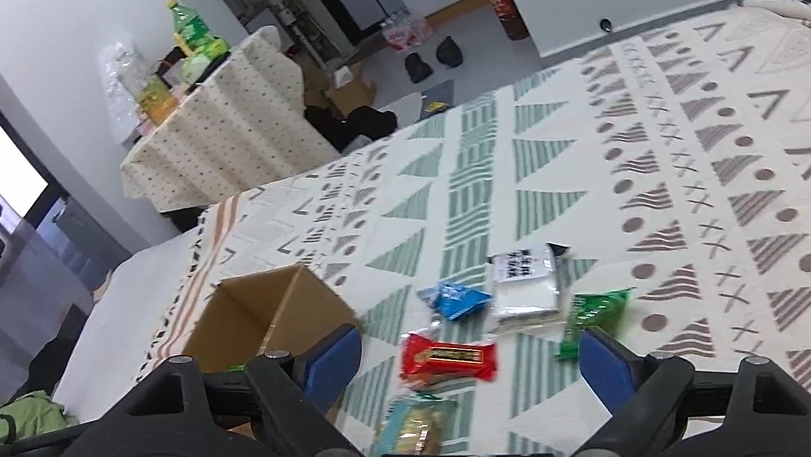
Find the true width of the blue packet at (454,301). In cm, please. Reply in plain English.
The real-world width of the blue packet at (454,301) is close to 3.0 cm.
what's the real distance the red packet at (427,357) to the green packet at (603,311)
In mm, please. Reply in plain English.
Going straight from the red packet at (427,357) to the green packet at (603,311) covers 129 mm.
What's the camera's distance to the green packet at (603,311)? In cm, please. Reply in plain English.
Looking through the camera, the green packet at (603,311) is about 27.5 cm away.
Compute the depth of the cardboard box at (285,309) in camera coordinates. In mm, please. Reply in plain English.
The cardboard box at (285,309) lies at roughly 335 mm from the camera.
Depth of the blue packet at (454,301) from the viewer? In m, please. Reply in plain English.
The z-distance from the camera to the blue packet at (454,301) is 0.353 m.
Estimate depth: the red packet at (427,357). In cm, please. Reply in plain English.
The red packet at (427,357) has a depth from the camera of 31.3 cm.
